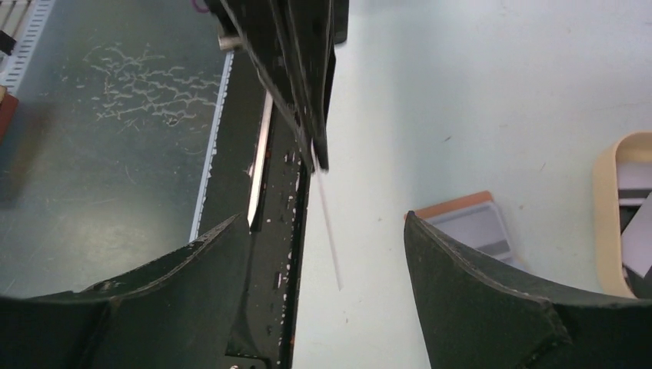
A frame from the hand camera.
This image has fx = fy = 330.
Guess how far pixel (538, 88) is from the lens.
1. 65 cm
2. 42 cm
3. 101 cm
-> 2
Guess how far pixel (373, 19) is from the lens.
1. 83 cm
2. 140 cm
3. 49 cm
4. 29 cm
-> 3
Guess how far pixel (567, 88) is from the lens.
1. 65 cm
2. 42 cm
-> 2
Guess how far pixel (431, 314) is from the lens.
1. 6 cm
2. 11 cm
-> 2
Guess how far pixel (462, 311) is from the lens.
1. 9 cm
2. 5 cm
3. 3 cm
4. 16 cm
-> 1
Guess how far pixel (380, 141) is from the lens.
1. 26 cm
2. 42 cm
-> 2
Guess how far pixel (334, 211) is from the lens.
1. 24 cm
2. 67 cm
3. 40 cm
4. 113 cm
-> 3
